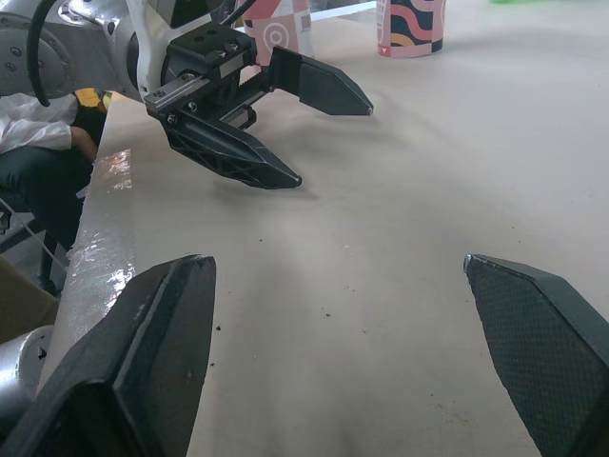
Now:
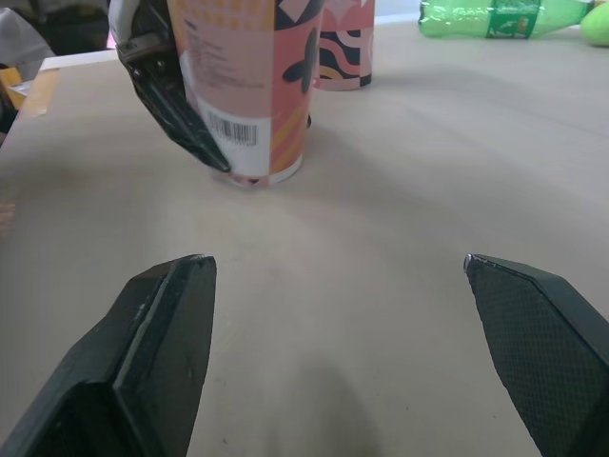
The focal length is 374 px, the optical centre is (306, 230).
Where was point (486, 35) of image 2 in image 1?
out of view
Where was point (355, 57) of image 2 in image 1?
[427, 22]
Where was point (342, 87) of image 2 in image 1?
[413, 53]
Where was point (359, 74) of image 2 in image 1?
[431, 40]
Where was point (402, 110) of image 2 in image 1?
[480, 71]
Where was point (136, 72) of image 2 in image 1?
moved
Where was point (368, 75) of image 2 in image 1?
[440, 40]
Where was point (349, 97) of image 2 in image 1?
[422, 63]
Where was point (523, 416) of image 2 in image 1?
on the gripper
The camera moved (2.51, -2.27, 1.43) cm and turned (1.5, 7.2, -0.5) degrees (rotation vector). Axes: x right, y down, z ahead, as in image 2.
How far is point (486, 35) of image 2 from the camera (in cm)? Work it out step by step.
Match in image 1: out of view, so can't triangulate
Depth ≈ 52.2 cm
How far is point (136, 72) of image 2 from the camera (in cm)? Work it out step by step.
Match in image 1: it moved, so can't triangulate
Depth ≈ 19.7 cm
